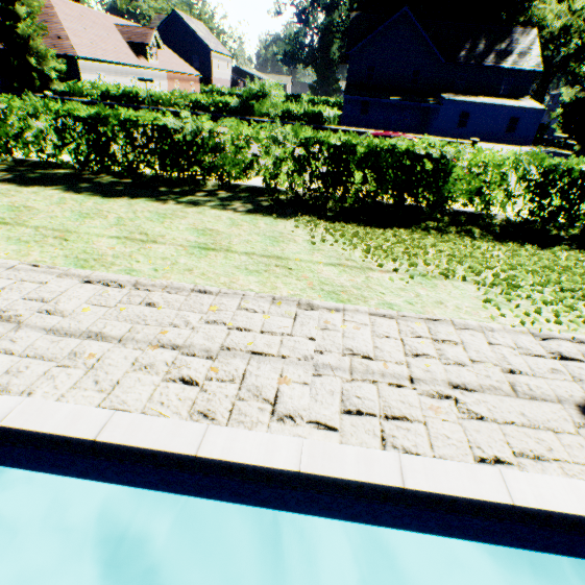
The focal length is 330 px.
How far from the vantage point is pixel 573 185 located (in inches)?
318

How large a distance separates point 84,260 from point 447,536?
19.7 ft

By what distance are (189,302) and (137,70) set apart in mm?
39523

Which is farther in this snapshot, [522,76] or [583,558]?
[522,76]

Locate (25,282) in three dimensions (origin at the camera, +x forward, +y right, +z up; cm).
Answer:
(479, -371, 15)

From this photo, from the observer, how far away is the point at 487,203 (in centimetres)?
875

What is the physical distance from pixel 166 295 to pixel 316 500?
3.23 meters

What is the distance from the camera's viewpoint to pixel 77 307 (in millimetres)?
4375

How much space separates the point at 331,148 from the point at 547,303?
6.10m

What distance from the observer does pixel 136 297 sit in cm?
465

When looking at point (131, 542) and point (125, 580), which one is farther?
point (125, 580)

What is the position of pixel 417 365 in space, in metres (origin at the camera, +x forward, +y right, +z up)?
(3.84, 1.47, -0.85)

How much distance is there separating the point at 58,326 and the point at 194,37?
61.9m

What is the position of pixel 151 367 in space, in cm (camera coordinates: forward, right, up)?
(355, -147, -79)

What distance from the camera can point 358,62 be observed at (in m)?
37.1

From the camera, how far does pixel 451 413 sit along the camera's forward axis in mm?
3267

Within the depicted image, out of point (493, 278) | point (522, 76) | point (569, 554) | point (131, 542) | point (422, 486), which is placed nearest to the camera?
point (422, 486)

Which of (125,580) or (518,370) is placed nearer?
(518,370)

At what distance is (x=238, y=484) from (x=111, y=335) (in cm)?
225

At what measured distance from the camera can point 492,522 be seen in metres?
2.74

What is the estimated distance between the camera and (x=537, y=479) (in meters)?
2.68

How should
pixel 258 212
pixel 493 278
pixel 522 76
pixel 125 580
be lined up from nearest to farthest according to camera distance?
1. pixel 125 580
2. pixel 493 278
3. pixel 258 212
4. pixel 522 76

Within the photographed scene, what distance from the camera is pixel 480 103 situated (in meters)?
33.2
